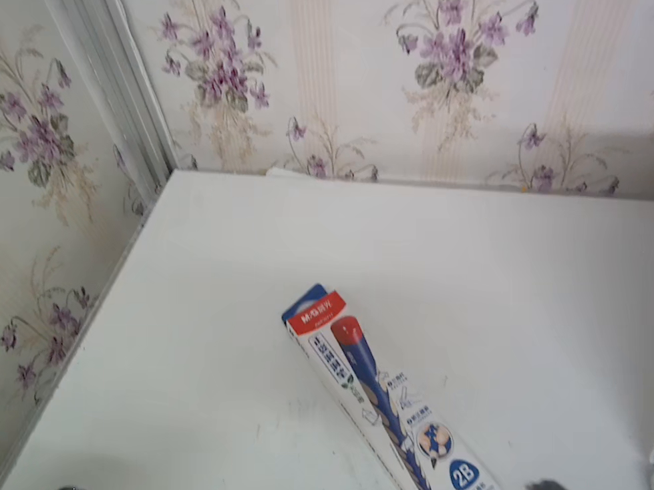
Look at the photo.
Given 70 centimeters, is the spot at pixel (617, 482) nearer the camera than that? yes
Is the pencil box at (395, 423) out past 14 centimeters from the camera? yes
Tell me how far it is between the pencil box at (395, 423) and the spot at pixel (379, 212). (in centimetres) 20.4 centimeters
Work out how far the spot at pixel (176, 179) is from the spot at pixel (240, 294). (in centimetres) 17.9 centimeters
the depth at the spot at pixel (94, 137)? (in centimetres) 45.2 centimeters
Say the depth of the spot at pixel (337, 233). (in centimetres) 43.4 centimeters
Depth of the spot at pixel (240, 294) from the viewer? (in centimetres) 39.7 centimeters
